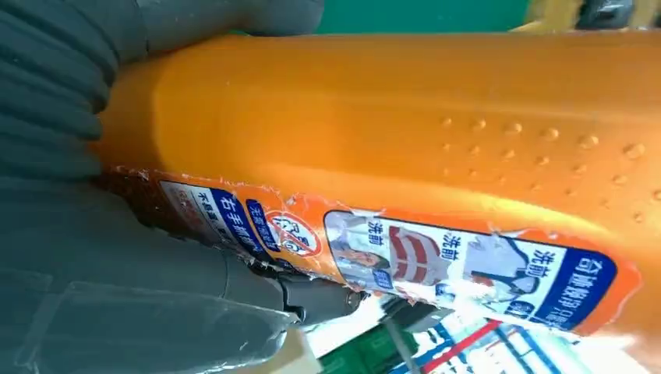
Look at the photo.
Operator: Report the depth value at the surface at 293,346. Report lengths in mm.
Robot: 631
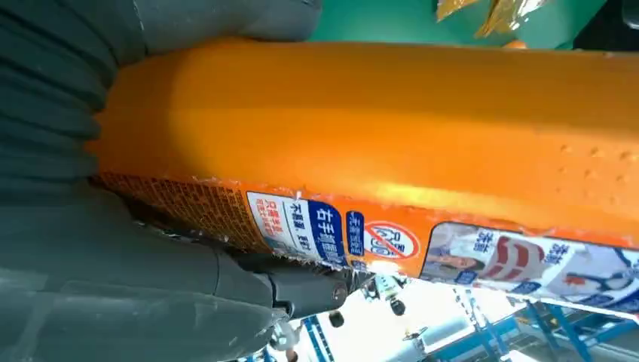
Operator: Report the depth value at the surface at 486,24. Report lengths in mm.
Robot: 528
